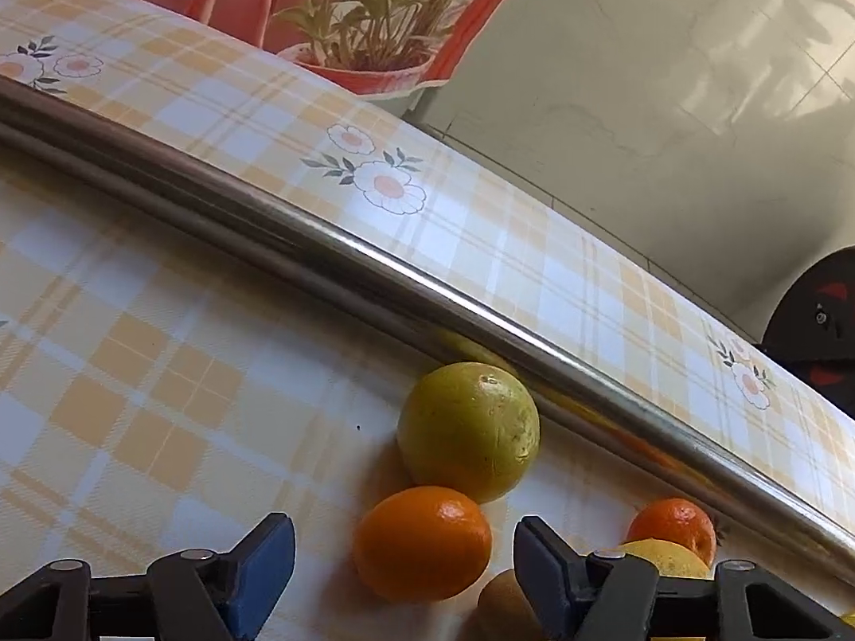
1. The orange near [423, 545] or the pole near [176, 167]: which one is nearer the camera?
The orange
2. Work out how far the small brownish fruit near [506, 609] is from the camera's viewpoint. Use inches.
About 6.9 inches
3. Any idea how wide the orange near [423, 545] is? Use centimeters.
About 4.1 centimeters
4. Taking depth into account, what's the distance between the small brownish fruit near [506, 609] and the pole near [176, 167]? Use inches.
About 7.5 inches
